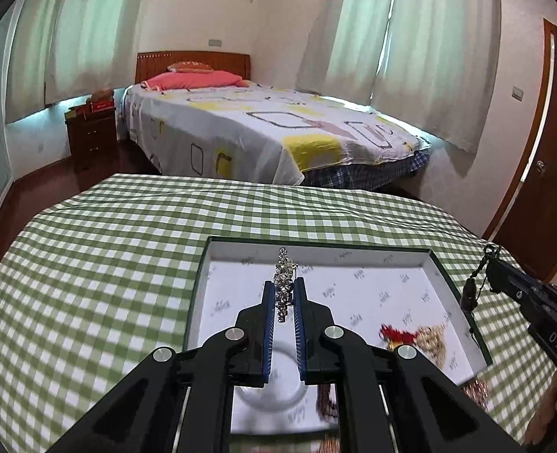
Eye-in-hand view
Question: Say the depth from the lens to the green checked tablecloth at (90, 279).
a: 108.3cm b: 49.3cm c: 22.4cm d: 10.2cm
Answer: c: 22.4cm

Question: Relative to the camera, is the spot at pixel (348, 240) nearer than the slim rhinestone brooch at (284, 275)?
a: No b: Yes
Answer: a: No

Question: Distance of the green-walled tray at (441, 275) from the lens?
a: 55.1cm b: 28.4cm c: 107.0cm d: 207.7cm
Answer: b: 28.4cm

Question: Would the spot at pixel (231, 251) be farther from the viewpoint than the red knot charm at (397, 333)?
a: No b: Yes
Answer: b: Yes

